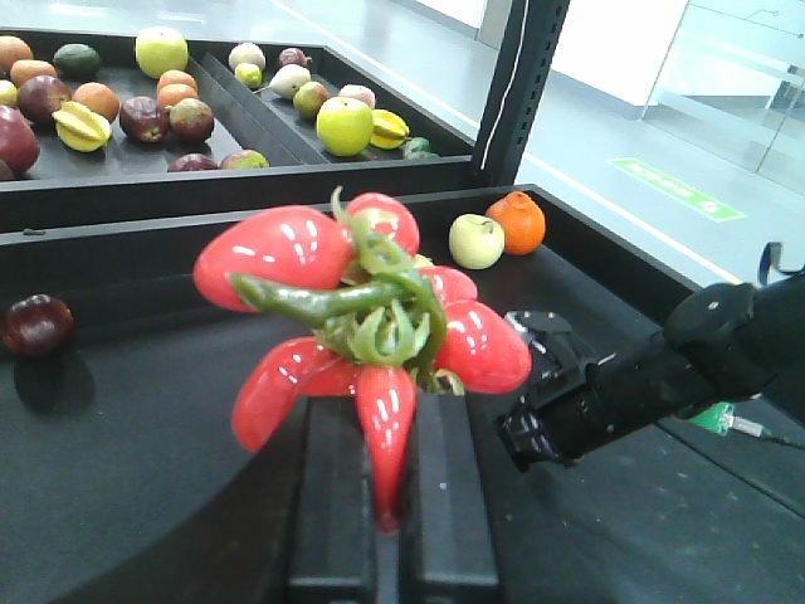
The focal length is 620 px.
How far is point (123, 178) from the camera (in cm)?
79.9
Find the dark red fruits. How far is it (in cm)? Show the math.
Location: (34, 324)
Opposite edges: (24, 300), (50, 353)
Size in pixels = sqrt((50 - 24)^2 + (353 - 300)^2) = 59 px
True size: about 5.6 cm
Depth = focal length * true size / size in pixels = 620 * 5.6 / 59 = 58.8 cm
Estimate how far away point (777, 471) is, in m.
0.652
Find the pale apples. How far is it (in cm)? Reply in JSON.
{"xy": [476, 240], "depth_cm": 86.6}
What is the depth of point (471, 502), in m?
0.084
